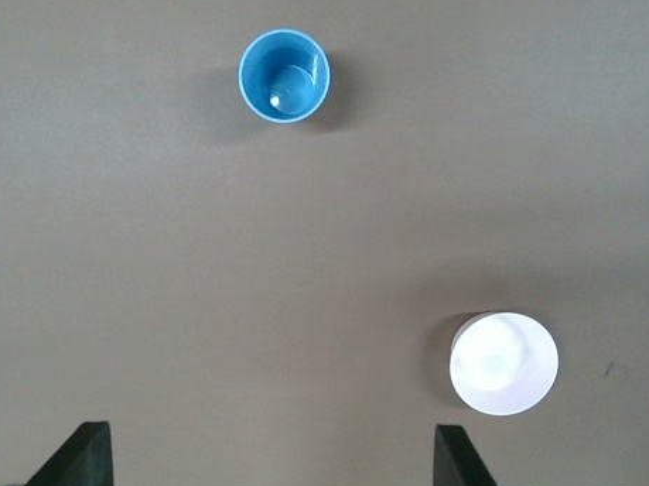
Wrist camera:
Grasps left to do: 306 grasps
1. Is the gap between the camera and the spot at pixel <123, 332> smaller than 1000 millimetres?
yes
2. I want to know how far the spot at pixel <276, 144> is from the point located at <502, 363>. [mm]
Looks like 360 millimetres.
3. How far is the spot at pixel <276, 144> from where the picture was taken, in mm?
The spot at pixel <276, 144> sits about 606 millimetres away.
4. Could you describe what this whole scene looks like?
Two open, round containers, one blue and one whitish, sit well apart on a plain greyish-brown surface, seen from above. The dark tips of a gripper poke in at the bottom edge. The rest of the surface is mostly bare, with soft shadows around the containers.
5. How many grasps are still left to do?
306 grasps
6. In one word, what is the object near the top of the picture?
Cup
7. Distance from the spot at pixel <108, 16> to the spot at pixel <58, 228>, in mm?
~240 millimetres
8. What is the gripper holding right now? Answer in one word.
Nothing
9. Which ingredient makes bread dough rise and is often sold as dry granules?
Yeast
